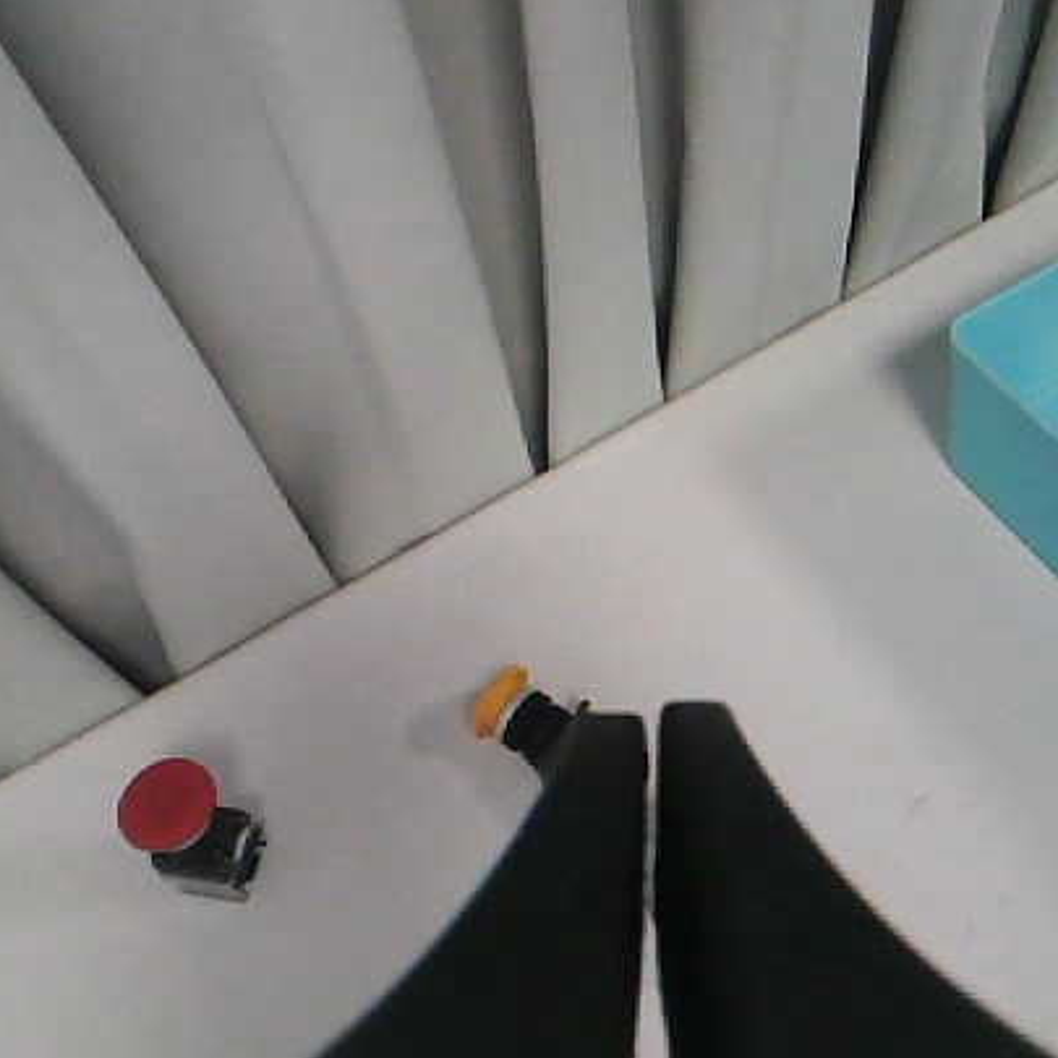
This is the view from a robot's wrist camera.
Suppose the tipped-over yellow button at (x=508, y=685) slid a tiny bit left within the picture. Would its on-screen distance from the red button at (x=165, y=808) grow?
A) yes
B) no
B
Is the list [the red button at (x=165, y=808), the tipped-over yellow button at (x=508, y=685)] already sorted by image x from smallest to largest, with x growing rightward?
A) yes
B) no
A
